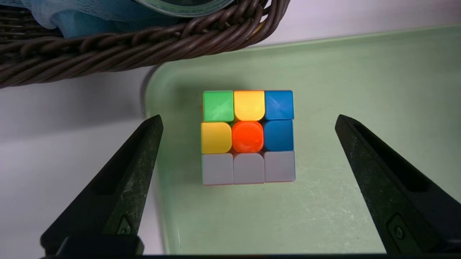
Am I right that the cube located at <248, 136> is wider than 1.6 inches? no
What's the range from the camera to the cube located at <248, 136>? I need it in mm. 139 millimetres
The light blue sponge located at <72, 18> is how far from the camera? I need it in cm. 12.3 centimetres
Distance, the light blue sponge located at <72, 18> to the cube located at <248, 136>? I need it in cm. 11.6 centimetres
